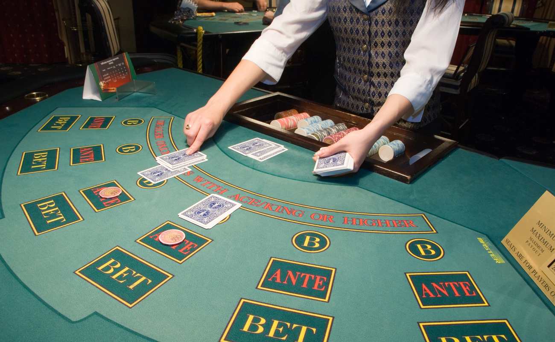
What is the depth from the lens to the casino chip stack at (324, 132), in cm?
145.7
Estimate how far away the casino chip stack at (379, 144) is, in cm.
139.3
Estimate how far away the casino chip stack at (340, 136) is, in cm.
139.4
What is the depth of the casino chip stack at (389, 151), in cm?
134.7
